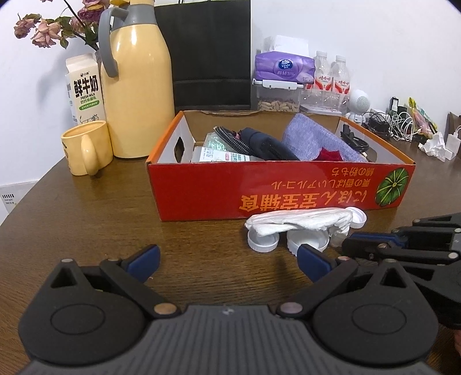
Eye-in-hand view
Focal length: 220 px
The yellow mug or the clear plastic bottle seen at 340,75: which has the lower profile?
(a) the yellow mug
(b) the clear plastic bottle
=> a
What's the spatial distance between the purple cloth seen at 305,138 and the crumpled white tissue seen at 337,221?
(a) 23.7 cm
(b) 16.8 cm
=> b
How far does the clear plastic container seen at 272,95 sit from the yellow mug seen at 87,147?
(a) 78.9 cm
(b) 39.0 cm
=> b
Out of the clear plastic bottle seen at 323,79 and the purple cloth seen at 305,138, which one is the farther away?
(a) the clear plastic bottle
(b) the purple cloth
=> a
